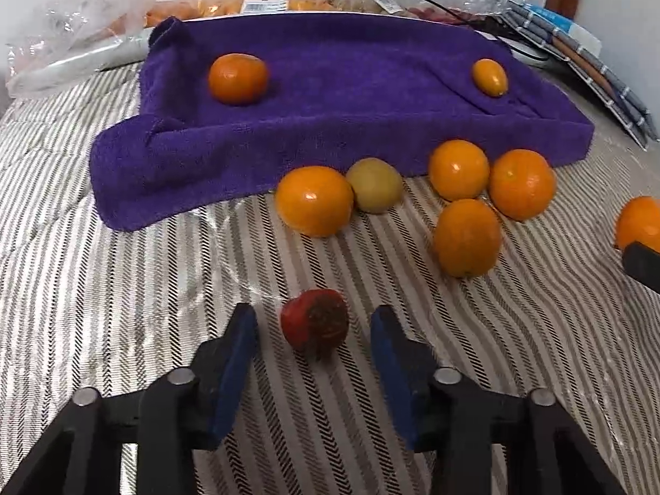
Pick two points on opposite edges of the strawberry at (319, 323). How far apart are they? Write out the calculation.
Real size ~ 2.4 cm
Endpoints: (280, 329), (349, 319)
Apparent size = sqrt((349 - 280)**2 + (329 - 319)**2) = 70 px
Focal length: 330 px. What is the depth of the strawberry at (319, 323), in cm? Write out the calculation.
Distance = focal length * real size / apparent size = 330 * 2.4 / 70 = 11.3 cm
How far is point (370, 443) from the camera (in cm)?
9.6
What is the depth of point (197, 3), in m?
0.335
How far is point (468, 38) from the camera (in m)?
0.304
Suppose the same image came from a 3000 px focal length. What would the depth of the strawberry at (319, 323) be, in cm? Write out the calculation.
Distance = focal length * real size / apparent size = 3000 * 2.4 / 70 = 102.9 cm
